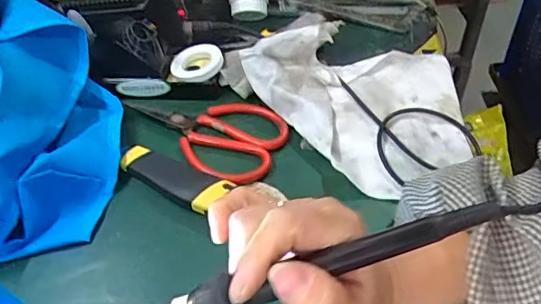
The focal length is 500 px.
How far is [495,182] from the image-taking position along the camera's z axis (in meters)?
0.328

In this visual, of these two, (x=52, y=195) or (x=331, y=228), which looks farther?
(x=52, y=195)

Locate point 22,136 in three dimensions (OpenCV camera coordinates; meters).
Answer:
(-0.222, -0.014, 0.460)

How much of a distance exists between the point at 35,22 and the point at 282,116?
0.881ft

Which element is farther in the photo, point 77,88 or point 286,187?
point 77,88

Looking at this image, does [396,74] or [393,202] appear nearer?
[393,202]

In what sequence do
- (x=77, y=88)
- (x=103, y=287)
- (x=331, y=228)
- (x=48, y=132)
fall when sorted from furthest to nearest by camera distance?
(x=77, y=88), (x=48, y=132), (x=103, y=287), (x=331, y=228)

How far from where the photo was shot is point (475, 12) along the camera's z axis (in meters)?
1.090

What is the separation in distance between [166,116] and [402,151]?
252 millimetres

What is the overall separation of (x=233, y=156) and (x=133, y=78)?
0.485 ft

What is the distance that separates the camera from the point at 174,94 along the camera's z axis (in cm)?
57.5

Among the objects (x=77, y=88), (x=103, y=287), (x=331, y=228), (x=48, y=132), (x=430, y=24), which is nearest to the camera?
(x=331, y=228)

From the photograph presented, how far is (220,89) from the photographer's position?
22.60 inches

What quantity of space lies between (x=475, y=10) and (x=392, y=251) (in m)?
1.012

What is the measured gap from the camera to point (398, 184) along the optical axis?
48.4cm

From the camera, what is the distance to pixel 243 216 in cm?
25.4

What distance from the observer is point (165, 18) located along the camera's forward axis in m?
0.583

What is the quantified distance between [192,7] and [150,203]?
29.0cm

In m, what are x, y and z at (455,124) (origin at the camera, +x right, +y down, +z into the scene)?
(0.201, -0.030, 0.535)

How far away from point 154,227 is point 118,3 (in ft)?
0.873

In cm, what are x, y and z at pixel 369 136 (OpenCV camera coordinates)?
(10.3, -1.6, 51.5)

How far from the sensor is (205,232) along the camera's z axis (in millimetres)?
469

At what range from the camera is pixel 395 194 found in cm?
47.9
